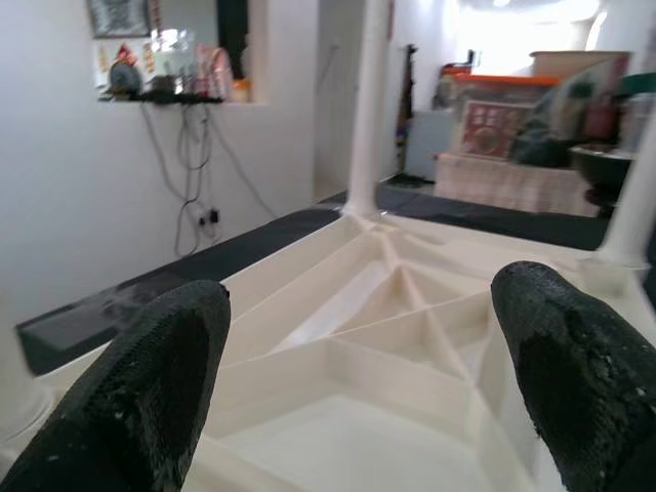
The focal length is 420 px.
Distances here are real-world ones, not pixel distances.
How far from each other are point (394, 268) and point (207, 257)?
0.682 feet

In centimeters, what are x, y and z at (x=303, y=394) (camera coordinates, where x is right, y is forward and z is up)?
(-1.3, 24.1, -8.9)

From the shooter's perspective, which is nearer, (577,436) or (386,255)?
(577,436)

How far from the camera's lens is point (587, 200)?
104.5 cm

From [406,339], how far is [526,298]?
20.4 centimetres

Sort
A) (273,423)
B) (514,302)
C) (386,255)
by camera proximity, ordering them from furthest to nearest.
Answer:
(386,255), (273,423), (514,302)

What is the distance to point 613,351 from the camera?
63 millimetres

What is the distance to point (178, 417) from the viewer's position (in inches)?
2.85

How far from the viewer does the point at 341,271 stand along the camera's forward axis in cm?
39.7

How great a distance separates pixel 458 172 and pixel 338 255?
107.5cm

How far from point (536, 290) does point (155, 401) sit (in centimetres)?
7.3

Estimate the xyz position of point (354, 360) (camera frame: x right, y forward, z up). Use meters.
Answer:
(0.017, 0.249, -0.071)

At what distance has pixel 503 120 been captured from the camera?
4.238 feet

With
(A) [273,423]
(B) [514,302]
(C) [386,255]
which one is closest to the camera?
(B) [514,302]

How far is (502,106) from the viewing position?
50.54 inches

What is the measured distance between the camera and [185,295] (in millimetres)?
82

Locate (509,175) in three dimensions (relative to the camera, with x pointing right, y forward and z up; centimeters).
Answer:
(58.7, 131.1, 21.1)

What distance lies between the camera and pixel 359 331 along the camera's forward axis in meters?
0.263

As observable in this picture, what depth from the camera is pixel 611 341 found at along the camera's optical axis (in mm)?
64

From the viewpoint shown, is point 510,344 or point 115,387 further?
point 510,344

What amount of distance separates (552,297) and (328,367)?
19.2cm

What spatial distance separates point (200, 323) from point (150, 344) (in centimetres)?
1.3

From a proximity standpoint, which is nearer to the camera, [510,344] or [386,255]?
[510,344]
